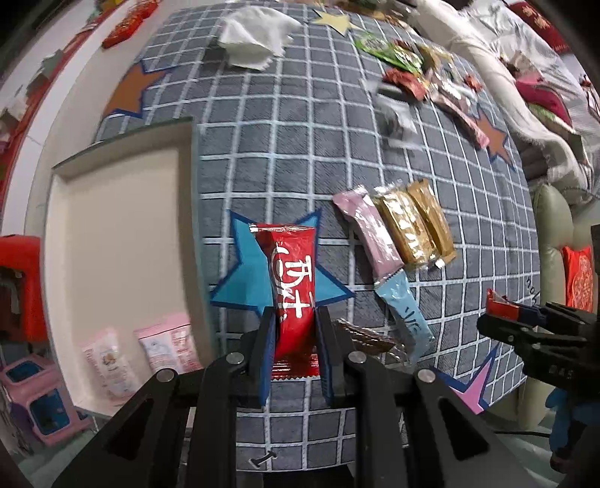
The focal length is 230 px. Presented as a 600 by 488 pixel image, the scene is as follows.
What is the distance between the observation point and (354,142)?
0.237 meters

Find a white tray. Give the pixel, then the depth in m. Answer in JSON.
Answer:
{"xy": [112, 244], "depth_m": 0.190}

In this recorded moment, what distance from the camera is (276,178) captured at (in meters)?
0.221

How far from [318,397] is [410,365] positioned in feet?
0.359

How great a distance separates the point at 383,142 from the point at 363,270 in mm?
158

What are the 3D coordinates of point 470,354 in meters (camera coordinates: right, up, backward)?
(0.240, -0.135, -0.229)

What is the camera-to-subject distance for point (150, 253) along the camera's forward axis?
0.196 meters

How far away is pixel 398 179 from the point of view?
239 millimetres

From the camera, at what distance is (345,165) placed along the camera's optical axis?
23.2cm

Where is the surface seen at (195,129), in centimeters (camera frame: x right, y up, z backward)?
(-9.7, 12.3, -18.6)

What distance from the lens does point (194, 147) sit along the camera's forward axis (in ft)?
0.606

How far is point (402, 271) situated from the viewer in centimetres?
21.8

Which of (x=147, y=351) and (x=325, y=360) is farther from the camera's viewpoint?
(x=147, y=351)

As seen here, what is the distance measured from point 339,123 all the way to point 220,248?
0.638ft

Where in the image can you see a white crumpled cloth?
(255, 38)

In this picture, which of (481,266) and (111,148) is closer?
(111,148)

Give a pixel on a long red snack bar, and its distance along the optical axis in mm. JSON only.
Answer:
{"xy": [293, 277], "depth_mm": 112}

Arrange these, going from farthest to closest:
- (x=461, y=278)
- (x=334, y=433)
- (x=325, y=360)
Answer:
1. (x=461, y=278)
2. (x=334, y=433)
3. (x=325, y=360)

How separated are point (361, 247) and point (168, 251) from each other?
19.0 cm

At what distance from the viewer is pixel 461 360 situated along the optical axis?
226mm
